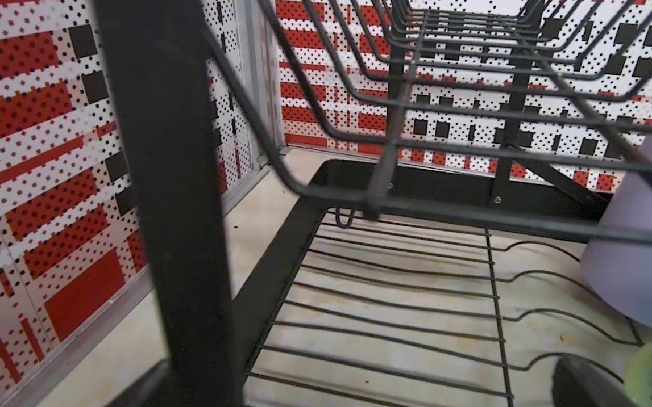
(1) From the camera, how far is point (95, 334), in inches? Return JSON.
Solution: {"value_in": 14.3}
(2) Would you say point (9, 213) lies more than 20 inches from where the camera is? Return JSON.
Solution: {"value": false}
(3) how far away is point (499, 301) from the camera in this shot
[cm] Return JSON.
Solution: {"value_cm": 28.7}
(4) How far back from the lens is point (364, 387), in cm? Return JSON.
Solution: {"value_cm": 24.6}
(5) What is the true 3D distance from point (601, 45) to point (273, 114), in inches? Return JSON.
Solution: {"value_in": 16.9}
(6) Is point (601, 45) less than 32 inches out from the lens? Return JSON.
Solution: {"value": true}
